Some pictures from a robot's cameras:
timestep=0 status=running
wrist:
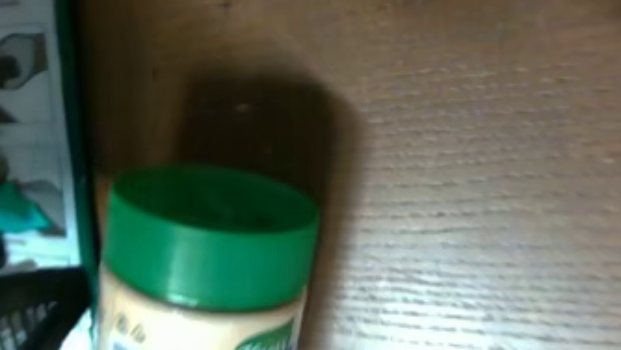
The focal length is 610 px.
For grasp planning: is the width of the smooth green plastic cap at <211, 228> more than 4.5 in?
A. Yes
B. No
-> B.
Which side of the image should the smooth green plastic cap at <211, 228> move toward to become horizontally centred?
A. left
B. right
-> B.
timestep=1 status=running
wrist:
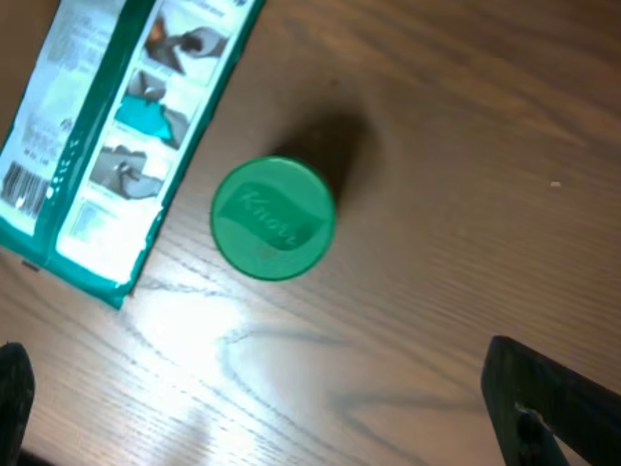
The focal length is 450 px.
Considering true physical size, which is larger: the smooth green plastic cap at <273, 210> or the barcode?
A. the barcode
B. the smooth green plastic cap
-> B.
